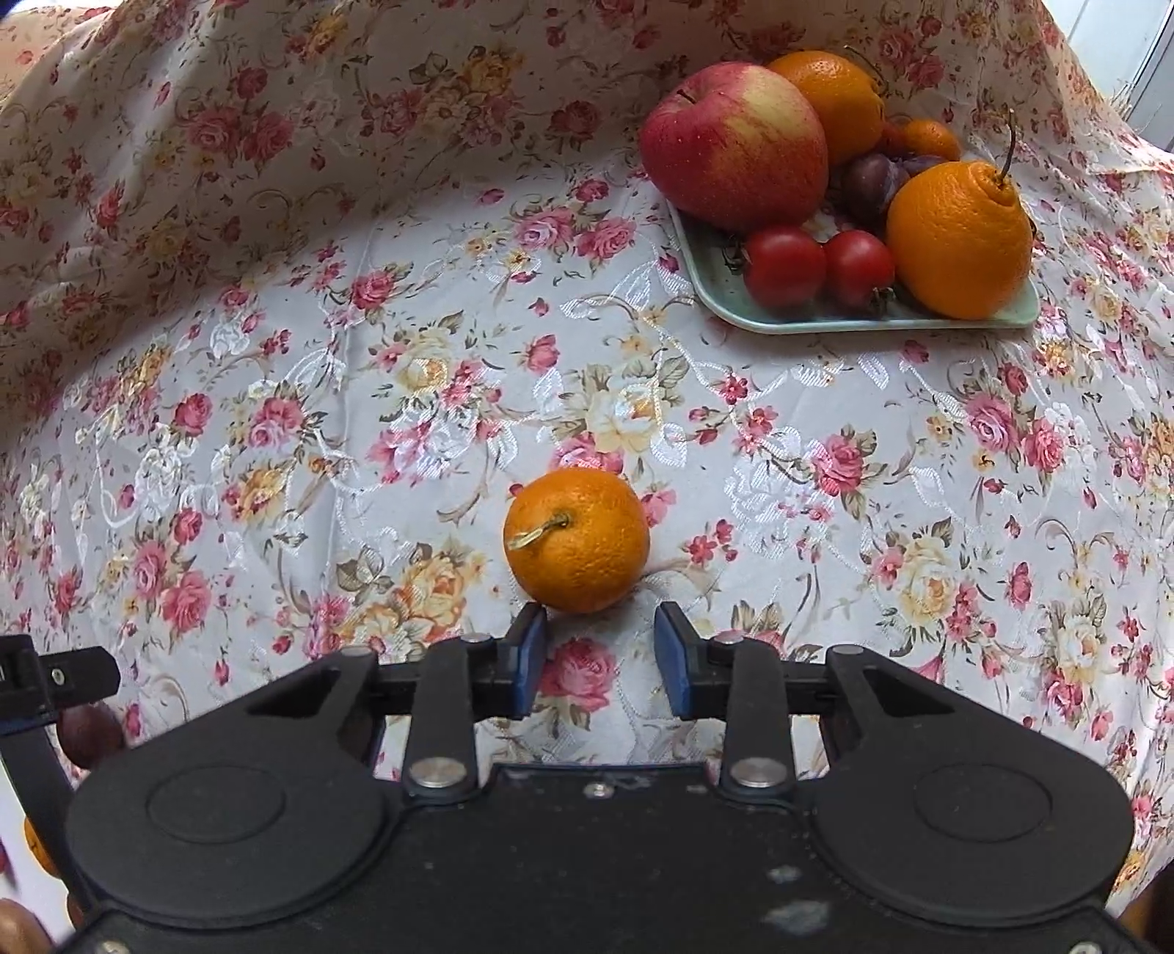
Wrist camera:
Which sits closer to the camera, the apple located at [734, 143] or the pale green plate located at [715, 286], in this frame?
apple
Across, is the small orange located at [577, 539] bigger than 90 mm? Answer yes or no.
No.
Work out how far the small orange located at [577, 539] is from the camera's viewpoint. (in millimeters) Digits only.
128
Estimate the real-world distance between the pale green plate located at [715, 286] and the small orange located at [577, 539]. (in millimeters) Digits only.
129
